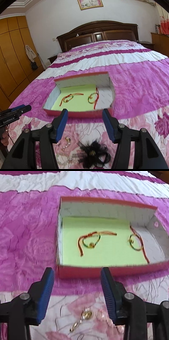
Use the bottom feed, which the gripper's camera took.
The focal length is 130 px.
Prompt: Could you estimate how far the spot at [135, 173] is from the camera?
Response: About 879 mm.

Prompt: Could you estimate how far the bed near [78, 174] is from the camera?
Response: About 592 mm.

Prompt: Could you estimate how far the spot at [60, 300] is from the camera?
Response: About 214 mm.

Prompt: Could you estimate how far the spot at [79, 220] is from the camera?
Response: About 328 mm.

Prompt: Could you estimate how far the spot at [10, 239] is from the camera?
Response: About 268 mm.

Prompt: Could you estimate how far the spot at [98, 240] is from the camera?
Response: About 312 mm.

